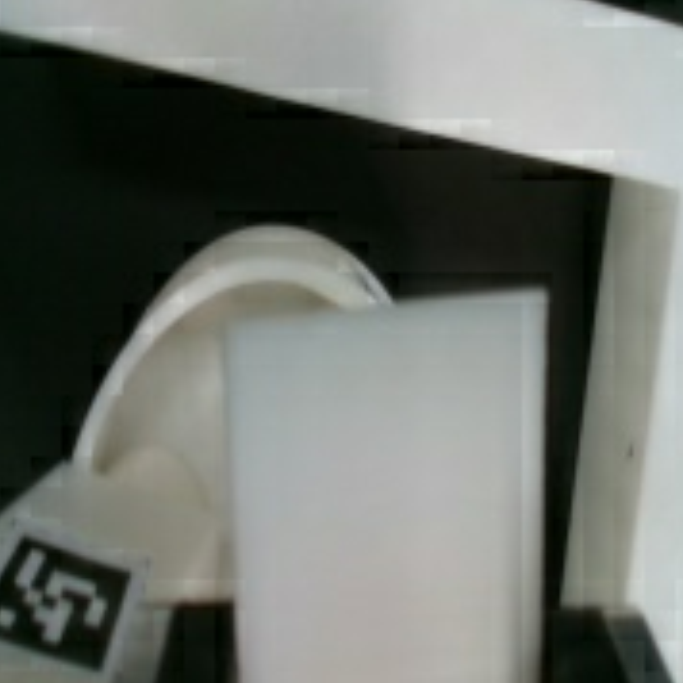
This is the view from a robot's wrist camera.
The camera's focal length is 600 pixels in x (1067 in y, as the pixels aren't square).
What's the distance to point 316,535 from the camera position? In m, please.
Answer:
0.080 m
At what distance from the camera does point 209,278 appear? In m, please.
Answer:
0.138 m
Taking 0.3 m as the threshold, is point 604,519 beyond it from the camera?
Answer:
nope
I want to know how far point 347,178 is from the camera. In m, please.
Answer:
0.163 m
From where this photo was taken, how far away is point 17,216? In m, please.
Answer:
0.156 m
